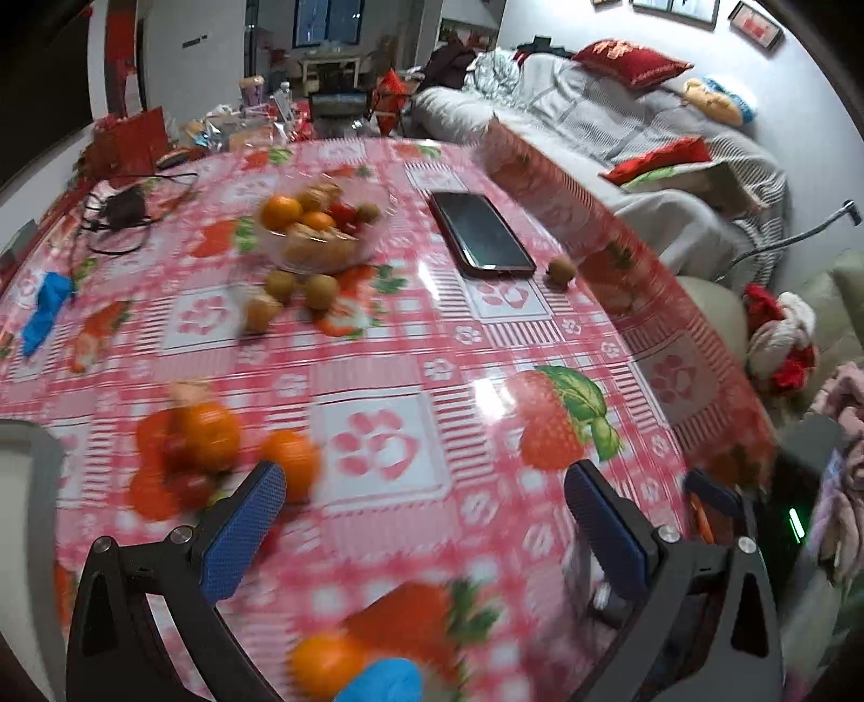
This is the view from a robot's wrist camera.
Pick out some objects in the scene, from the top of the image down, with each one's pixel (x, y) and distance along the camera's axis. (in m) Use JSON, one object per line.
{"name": "orange fruit", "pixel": [278, 212], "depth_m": 0.234}
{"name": "brown round fruit", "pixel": [366, 213], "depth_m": 0.264}
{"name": "orange fruit", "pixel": [318, 221], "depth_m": 0.246}
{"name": "black smartphone", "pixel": [481, 243], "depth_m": 0.301}
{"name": "clear plastic fruit bowl", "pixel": [322, 255], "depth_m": 0.233}
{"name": "brown round fruit", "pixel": [561, 270], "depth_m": 0.282}
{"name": "brown round fruit", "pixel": [281, 285], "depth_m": 0.219}
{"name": "brown round fruit", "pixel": [322, 291], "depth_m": 0.222}
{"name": "orange fruit", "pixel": [211, 433], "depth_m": 0.142}
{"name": "orange fruit", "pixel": [298, 458], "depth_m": 0.142}
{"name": "blue plastic piece", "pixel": [224, 564], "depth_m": 0.063}
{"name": "blue plastic piece", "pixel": [624, 564], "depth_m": 0.062}

